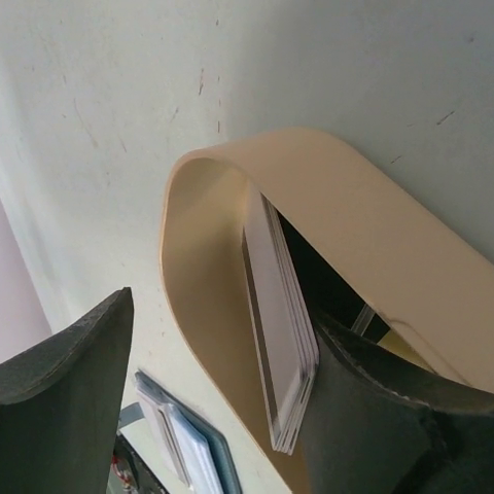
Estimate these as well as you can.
Q: What distance is the beige oval tray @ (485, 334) from the camera at?
(A) 2.8 cm
(B) 9.0 cm
(C) 4.1 cm
(D) 6.1 cm
A: B
Q: Should you shift left or right to be lined up with the beige oval tray?
(A) left
(B) right
A: B
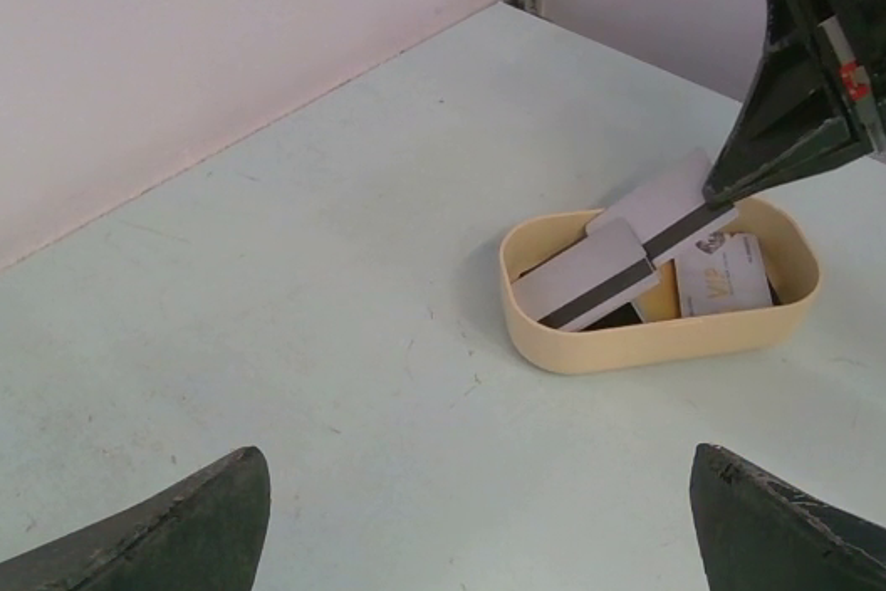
Q: What distance is the beige oval tray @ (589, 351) from the camera at?
(A) 129.3 cm
(B) 72.6 cm
(C) 40.7 cm
A: C
Q: Should you shift left or right to be lined up with the beige oval tray?
(A) right
(B) left
A: A
